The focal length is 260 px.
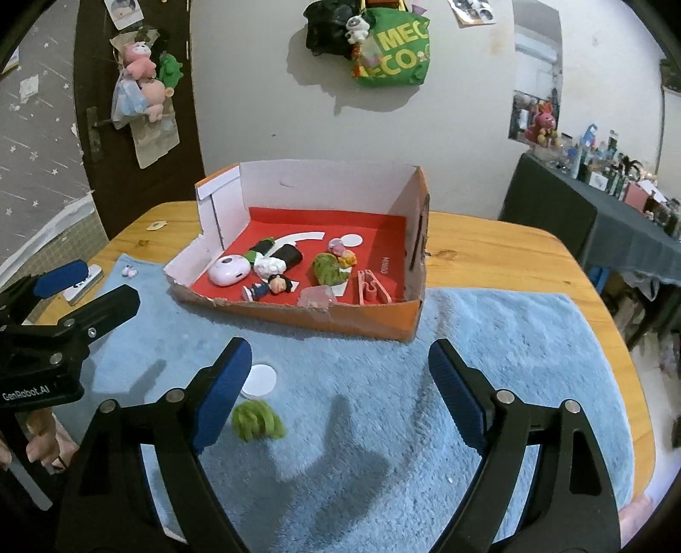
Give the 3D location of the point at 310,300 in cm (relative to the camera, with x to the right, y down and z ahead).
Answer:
(-2.8, 2.9, 25.6)

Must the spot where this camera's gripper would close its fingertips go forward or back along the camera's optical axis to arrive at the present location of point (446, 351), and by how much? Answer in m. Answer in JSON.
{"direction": "back", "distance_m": 0.032}

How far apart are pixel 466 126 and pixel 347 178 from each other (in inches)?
41.31

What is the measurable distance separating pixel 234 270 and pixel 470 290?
27.8 cm

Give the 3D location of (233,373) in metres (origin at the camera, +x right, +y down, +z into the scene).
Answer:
(-0.040, 0.039, 0.090)

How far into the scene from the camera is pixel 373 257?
33.9 centimetres

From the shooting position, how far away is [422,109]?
1.021 m

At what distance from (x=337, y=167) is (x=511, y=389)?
34.5cm

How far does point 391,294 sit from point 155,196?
54.72 inches

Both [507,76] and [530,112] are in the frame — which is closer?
[507,76]

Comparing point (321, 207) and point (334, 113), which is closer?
point (321, 207)

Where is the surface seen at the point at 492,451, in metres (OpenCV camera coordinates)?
(0.038, 0.045, 0.045)

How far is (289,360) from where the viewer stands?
0.223 metres

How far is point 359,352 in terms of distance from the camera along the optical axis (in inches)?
8.99

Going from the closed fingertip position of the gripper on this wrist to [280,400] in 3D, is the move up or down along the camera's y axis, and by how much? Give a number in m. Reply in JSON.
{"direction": "down", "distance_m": 0.068}

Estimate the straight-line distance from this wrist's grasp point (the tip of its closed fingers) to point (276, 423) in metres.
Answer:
0.093

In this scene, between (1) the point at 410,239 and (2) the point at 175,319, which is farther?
(1) the point at 410,239

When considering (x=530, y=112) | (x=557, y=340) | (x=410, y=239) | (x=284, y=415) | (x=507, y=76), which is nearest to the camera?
(x=284, y=415)

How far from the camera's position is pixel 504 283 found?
0.302 m

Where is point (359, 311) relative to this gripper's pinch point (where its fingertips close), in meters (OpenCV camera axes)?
(0.015, -0.006, 0.072)

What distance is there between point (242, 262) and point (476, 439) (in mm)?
292

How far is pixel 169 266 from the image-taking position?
0.260 m

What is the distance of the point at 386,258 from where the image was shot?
0.335 meters

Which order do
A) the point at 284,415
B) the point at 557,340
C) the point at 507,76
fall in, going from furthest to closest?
the point at 507,76, the point at 557,340, the point at 284,415

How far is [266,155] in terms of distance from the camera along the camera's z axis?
134.4 cm

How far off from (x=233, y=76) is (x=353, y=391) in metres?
1.563

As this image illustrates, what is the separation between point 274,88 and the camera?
42.75 inches
